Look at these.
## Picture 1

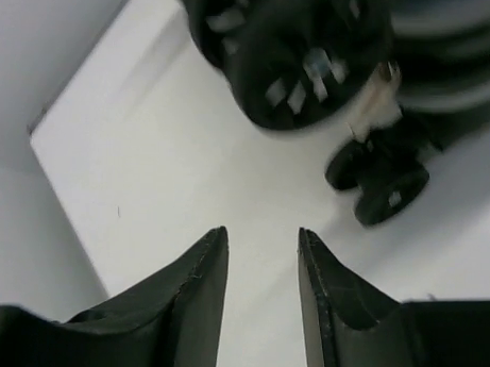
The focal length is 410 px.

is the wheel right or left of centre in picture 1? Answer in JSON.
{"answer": "right"}
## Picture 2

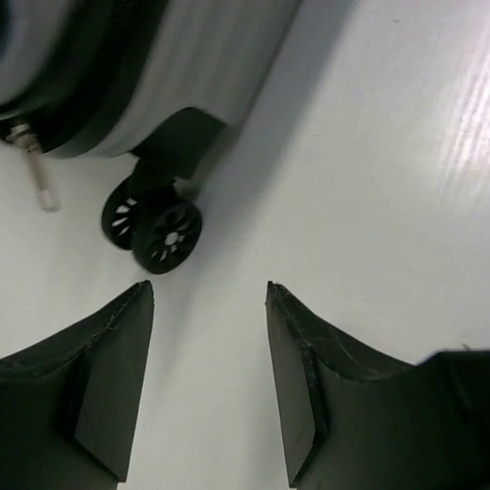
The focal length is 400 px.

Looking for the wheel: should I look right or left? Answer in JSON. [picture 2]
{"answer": "left"}
